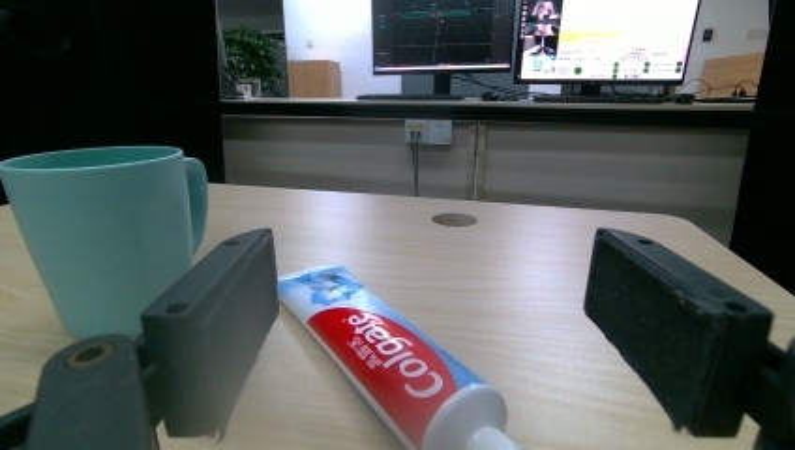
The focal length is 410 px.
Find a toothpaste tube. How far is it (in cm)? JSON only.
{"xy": [443, 409], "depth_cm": 13.6}
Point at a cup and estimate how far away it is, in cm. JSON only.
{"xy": [109, 201], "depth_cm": 20.2}
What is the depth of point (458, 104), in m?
1.143
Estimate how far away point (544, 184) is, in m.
1.392
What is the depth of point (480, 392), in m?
0.140
